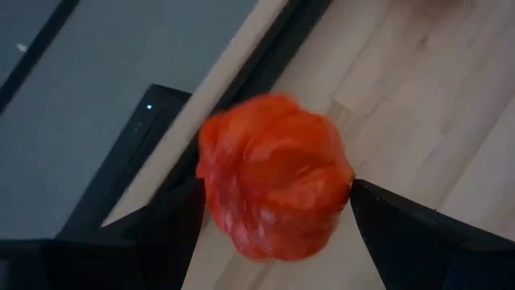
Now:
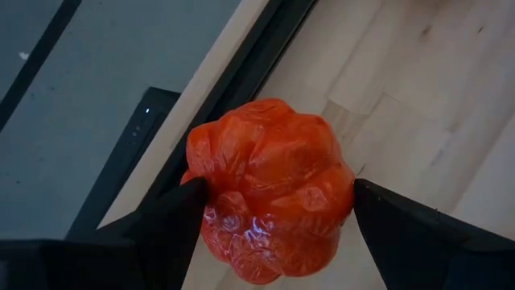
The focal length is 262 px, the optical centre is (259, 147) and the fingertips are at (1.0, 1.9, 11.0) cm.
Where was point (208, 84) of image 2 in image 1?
[223, 83]
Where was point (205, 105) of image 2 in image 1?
[219, 104]
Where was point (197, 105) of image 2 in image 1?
[211, 104]
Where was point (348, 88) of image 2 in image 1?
[351, 90]
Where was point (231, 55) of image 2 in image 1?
[248, 52]
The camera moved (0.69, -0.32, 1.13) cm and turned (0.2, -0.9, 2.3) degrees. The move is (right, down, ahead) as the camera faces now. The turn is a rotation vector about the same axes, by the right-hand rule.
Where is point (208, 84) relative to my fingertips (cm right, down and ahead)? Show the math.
Same point in image 1: (223, 83)
Lens distortion: small
Corrected for the turn = (223, 83) rotated by (-0.2, 0.9, -2.3) degrees = (225, 86)
Parallax in x = 225 - 208 = 17 px
Pixels from centre = 225 - 259 = -34 px
Depth = (focal length * move right - pixels from centre * move ahead) / parallax = (262 * 0.69 - (-34) * 1.13) / 17 = (180.78 - (-38.42)) / 17 = 219.2 / 17 = 12.9 cm
Right of the camera = (x - centre x) * depth / focal length = (208 - 259) * 12.9 / 262 = -2.5 cm
Down from the camera = (y - centre y) * depth / focal length = (84 - 147) * 12.9 / 262 = -3.1 cm
From the fingertips = (right, down, depth) - fingertips = (-2.5, -3.1, 12.9) - (1.0, 1.9, 11.0) = (-3.5, -5.0, 1.9) cm
Would the fingertips close on that exact spot? no
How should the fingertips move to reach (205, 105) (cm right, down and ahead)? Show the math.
Same point in image 1: (219, 104)
Lens distortion: small
Corrected for the turn = (219, 104) rotated by (-0.2, 0.9, -2.3) degrees = (222, 107)
Parallax in x = 222 - 205 = 17 px
Pixels from centre = 222 - 259 = -37 px
Depth = (focal length * move right - pixels from centre * move ahead) / parallax = (262 * 0.69 - (-37) * 1.13) / 17 = (180.78 - (-41.81)) / 17 = 222.59 / 17 = 13.1 cm
Right of the camera = (x - centre x) * depth / focal length = (205 - 259) * 13.1 / 262 = -2.7 cm
Down from the camera = (y - centre y) * depth / focal length = (105 - 147) * 13.1 / 262 = -2.1 cm
From the fingertips = (right, down, depth) - fingertips = (-2.7, -2.1, 13.1) - (1.0, 1.9, 11.0) = (-3.7, -4.0, 2.1) cm
Would the fingertips close on that exact spot? no
